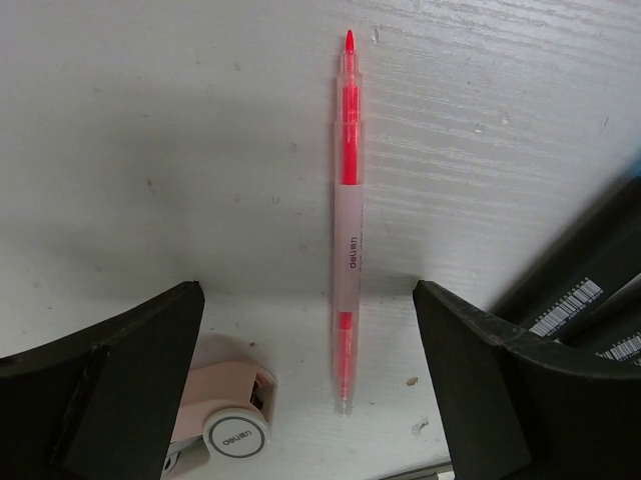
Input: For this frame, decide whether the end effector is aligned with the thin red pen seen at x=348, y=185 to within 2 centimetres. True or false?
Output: false
